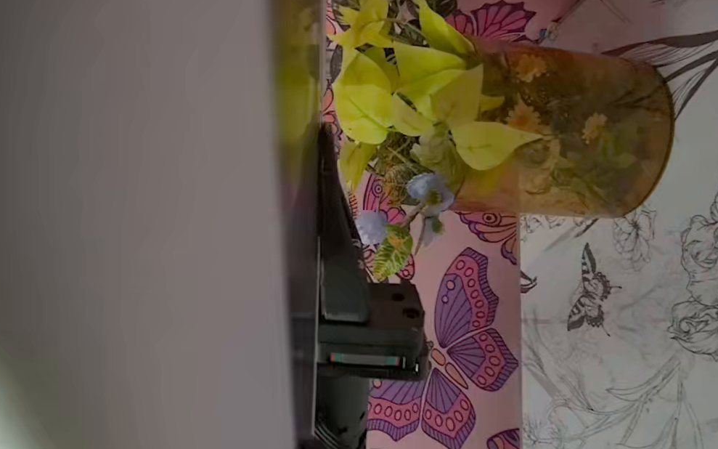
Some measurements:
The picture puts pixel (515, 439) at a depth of 75.5 centimetres.
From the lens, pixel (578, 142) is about 46.3 centimetres away.
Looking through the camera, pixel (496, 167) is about 46.0 centimetres away.
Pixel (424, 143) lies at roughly 46.9 centimetres from the camera.
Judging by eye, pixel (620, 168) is 47.7 centimetres from the camera.
